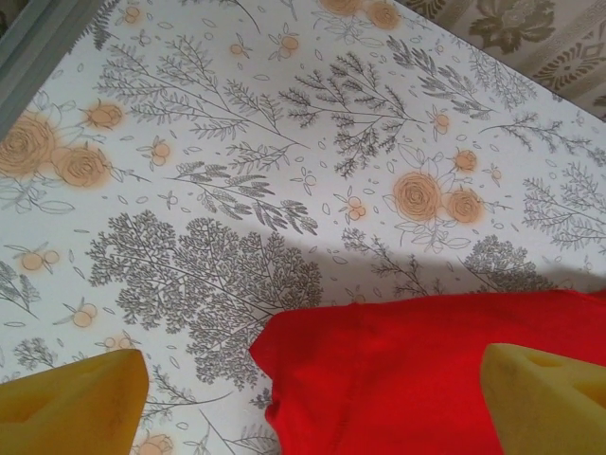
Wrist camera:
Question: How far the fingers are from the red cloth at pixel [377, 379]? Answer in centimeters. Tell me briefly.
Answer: About 13.3 centimeters straight-line.

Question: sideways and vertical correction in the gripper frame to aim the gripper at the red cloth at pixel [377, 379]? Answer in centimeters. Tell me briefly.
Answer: You'd move 3.9 centimeters right and 9.8 centimeters down.

